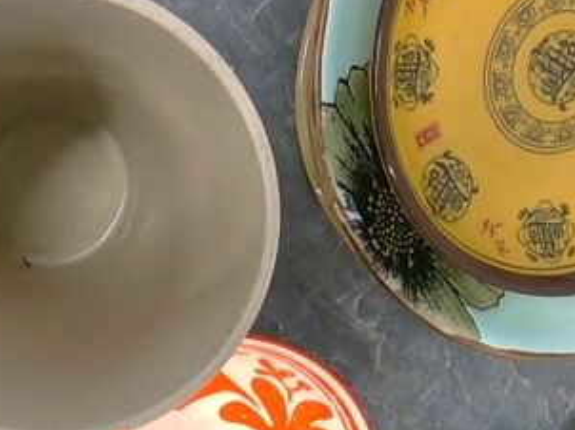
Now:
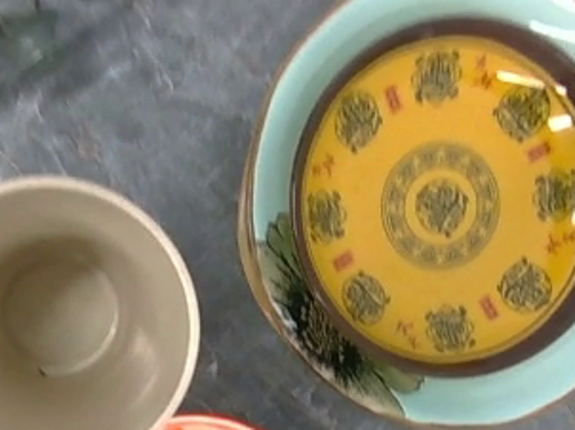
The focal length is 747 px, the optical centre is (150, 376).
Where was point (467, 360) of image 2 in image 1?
[562, 273]
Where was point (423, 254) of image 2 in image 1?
[528, 131]
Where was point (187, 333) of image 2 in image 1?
[260, 240]
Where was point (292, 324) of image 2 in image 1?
[356, 217]
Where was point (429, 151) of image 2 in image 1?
out of view
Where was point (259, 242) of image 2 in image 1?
[326, 102]
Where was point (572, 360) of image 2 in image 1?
out of view
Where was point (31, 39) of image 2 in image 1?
out of view
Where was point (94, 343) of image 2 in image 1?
[95, 227]
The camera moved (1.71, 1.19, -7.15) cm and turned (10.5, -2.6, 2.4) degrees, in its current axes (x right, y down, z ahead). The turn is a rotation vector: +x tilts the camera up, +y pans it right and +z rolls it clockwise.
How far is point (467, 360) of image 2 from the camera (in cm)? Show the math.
In image 1: (562, 273)
Lens distortion: small
With the camera's turn undone = (562, 273) rotated by (-10.5, 2.6, -2.4) degrees = (601, 392)
Parallax in x = 601 − 467 = 134 px
Pixels from centre = 601 − 150 = 451 px
Depth = (focal length × move right − pixels from centre × move ahead) / parallax = (747 × 1.71 − 451 × (-7.15)) / 134 = (1277.37 − (-3224.65)) / 134 = 4502.02 / 134 = 33.6 cm
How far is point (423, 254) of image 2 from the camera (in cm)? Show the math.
In image 1: (528, 131)
Lens distortion: small
With the camera's turn undone = (528, 131) rotated by (-10.5, 2.6, -2.4) degrees = (546, 256)
Parallax in x = 546 − 423 = 123 px
Pixels from centre = 546 − 150 = 396 px
Depth = (focal length × move right − pixels from centre × move ahead) / parallax = (747 × 1.71 − 396 × (-7.15)) / 123 = (1277.37 − (-2831.4)) / 123 = 4108.77 / 123 = 33.4 cm
